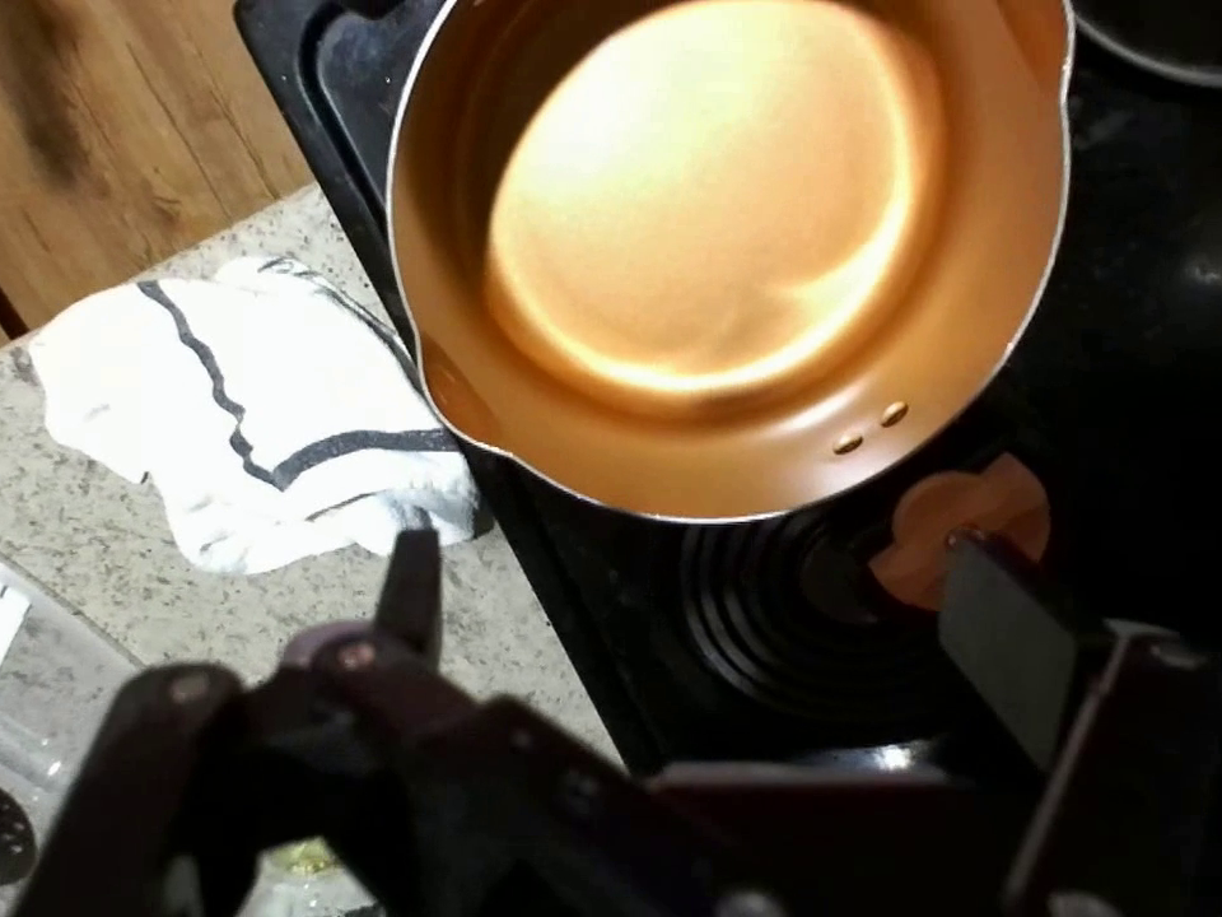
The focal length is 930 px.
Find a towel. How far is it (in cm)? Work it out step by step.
Pixel: (306, 394)
Endpoints: (220, 267), (287, 564)
Span in the image = √((287 − 220)² + (564 − 267)²) = 304 px
Physical span ≈ 18.5 cm
Distance from the camera = focal length × physical span ÷ span in the image = 930 × 18.5 ÷ 304 = 56.6 cm
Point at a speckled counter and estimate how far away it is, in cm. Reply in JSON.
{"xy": [102, 530], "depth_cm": 61.3}
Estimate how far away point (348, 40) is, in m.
0.44
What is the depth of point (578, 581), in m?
0.54
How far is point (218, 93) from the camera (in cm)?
140.8
